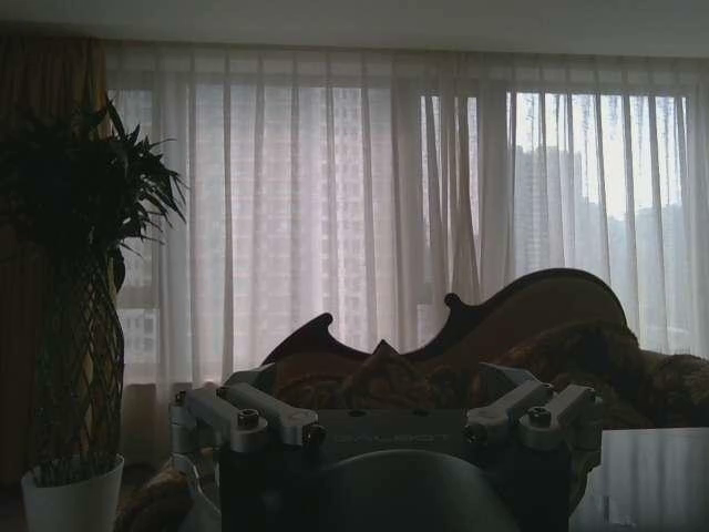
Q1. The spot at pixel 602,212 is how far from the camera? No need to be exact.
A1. 260 cm

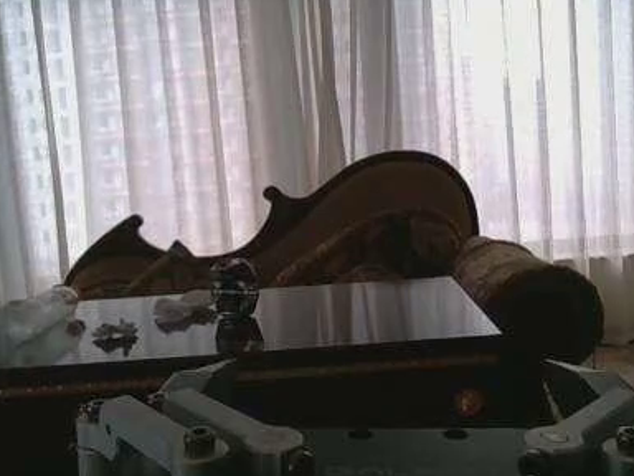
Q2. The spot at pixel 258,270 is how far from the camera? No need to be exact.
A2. 252 cm

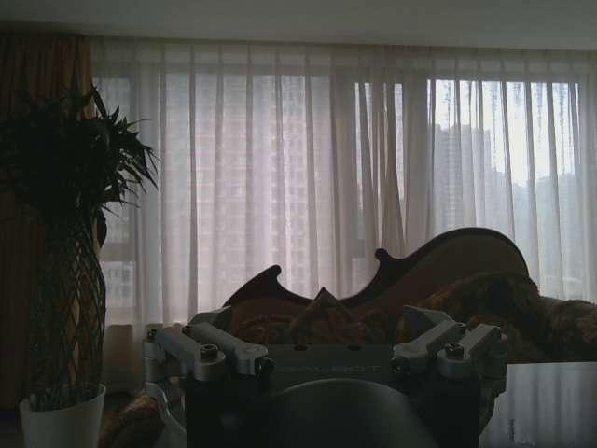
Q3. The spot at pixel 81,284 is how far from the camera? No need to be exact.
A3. 164 cm

